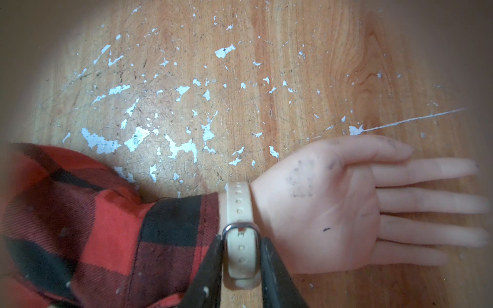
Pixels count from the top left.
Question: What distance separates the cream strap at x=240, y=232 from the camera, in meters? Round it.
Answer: Its depth is about 0.08 meters.

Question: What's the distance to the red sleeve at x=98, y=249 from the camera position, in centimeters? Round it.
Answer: Roughly 9 centimeters from the viewpoint.

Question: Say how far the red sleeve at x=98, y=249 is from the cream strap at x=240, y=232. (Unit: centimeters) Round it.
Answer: It comes to 7 centimeters.

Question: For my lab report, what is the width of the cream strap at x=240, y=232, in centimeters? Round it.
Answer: Around 2 centimeters across.

